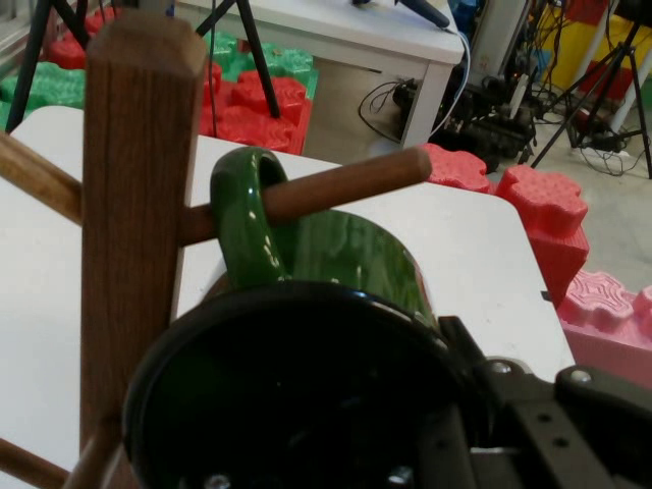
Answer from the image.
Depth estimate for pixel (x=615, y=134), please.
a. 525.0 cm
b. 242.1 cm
b.
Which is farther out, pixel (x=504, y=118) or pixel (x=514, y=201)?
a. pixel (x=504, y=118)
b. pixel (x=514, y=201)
a.
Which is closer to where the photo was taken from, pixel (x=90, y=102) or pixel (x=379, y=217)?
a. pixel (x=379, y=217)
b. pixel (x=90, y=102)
b.
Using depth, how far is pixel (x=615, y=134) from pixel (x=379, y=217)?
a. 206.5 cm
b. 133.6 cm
a.
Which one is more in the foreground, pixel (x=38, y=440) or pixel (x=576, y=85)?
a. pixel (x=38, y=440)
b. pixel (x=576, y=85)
a.
